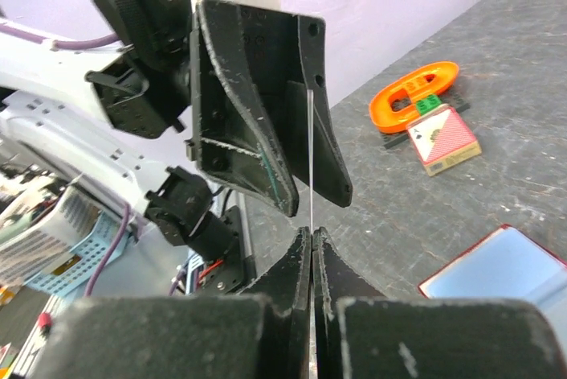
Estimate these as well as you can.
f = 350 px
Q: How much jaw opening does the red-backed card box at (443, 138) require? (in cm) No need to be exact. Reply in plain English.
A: A gripper closing on the red-backed card box at (443, 138) needs an opening of about 6 cm.
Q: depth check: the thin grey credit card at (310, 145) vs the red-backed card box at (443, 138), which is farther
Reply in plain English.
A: Of the thin grey credit card at (310, 145) and the red-backed card box at (443, 138), the one farther from the camera is the red-backed card box.
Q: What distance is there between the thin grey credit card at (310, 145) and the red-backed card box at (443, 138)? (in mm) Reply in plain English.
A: From the thin grey credit card at (310, 145) to the red-backed card box at (443, 138) it is 280 mm.
